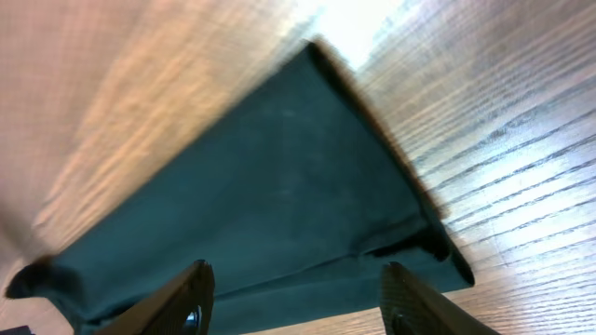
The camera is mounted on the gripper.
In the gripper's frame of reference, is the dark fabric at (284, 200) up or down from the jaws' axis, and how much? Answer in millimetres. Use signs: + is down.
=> 31
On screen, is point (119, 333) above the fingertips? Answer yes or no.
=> No.
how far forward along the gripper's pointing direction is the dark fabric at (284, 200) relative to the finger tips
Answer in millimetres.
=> 98
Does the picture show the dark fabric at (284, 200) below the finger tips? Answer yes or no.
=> No.
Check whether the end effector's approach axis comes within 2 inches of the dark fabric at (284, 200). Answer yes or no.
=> Yes.
